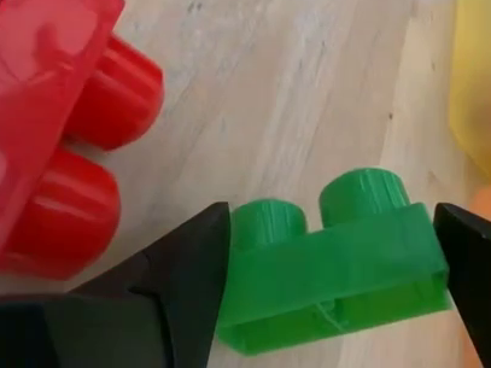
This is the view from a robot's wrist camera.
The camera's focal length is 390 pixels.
| end effector tip to the small green two-stud plastic brick at column 332, row 260 distance | 19 mm |
